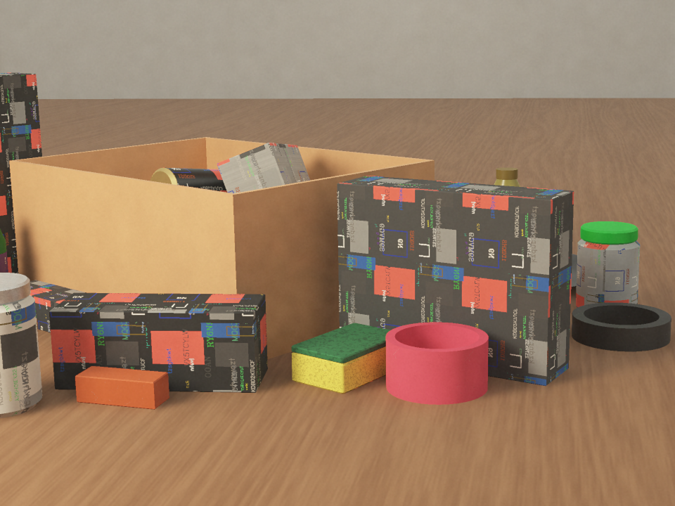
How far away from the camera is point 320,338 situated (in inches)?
40.79

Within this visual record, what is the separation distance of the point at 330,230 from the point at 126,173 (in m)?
0.397

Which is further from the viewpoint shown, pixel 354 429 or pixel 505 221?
pixel 505 221

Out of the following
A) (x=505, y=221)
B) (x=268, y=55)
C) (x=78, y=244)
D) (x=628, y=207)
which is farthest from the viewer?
(x=268, y=55)

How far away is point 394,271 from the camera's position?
106.0 cm

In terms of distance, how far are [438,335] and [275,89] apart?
343.0cm

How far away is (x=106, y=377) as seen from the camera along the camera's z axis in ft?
3.165

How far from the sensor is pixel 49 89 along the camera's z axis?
4.550 meters

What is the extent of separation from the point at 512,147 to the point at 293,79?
1798 mm

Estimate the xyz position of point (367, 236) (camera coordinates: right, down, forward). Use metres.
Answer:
(0.029, -0.016, 1.069)

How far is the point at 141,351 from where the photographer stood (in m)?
0.995

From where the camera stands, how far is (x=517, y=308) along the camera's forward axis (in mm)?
998

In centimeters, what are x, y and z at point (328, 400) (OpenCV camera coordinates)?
(-0.8, 13.0, 97.2)

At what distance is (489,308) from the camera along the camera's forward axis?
3.323 ft

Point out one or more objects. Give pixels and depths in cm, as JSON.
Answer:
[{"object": "sponge", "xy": [341, 358], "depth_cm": 97.8}, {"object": "jar", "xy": [607, 263], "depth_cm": 119.6}]

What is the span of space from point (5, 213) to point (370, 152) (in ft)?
4.729

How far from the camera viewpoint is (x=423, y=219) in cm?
103.2

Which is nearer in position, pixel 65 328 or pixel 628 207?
pixel 65 328
